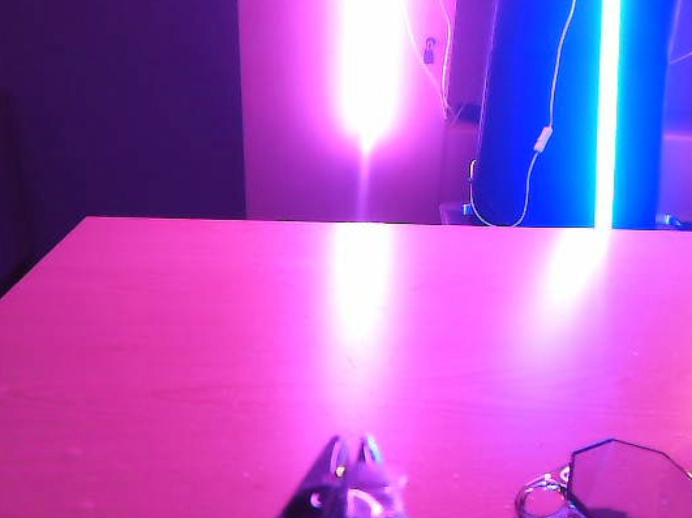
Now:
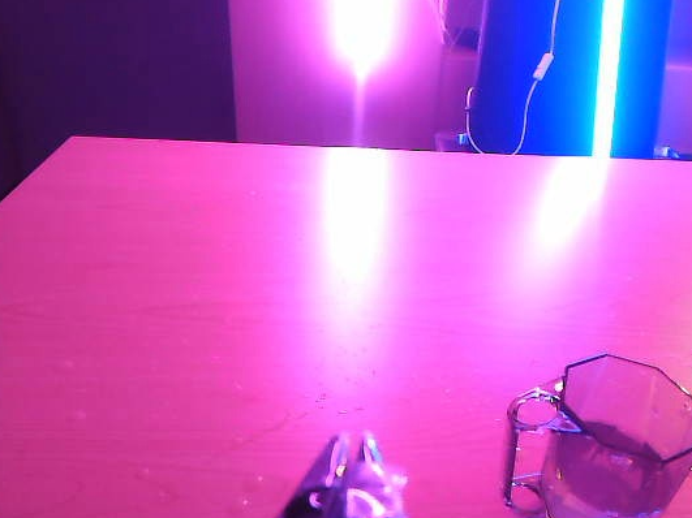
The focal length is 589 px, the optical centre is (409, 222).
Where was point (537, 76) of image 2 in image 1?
[537, 148]
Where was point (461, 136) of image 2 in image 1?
[466, 206]
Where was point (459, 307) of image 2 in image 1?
[466, 386]
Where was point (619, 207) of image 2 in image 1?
[623, 279]
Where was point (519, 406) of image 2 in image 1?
[526, 495]
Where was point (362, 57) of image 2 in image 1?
[368, 131]
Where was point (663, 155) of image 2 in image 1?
[665, 223]
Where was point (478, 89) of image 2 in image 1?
[481, 162]
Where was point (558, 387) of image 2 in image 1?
[565, 474]
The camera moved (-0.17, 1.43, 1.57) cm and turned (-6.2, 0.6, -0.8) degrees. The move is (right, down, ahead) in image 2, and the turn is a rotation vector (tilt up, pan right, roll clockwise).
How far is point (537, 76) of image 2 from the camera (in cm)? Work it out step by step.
Same point in image 1: (537, 148)
Lens distortion: small
Corrected for the turn = (537, 148) rotated by (6.2, -0.6, 0.8) degrees = (534, 84)
Shift in y = 84 - 76 = 8 px, too small to triangulate
Estimated depth ≈ 133.0 cm
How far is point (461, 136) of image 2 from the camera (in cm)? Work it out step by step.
Same point in image 1: (466, 206)
Lens distortion: small
Corrected for the turn = (466, 206) rotated by (6.2, -0.6, 0.8) degrees = (461, 143)
Shift in y = 143 - 136 = 7 px, too small to triangulate
Estimated depth ≈ 136.3 cm
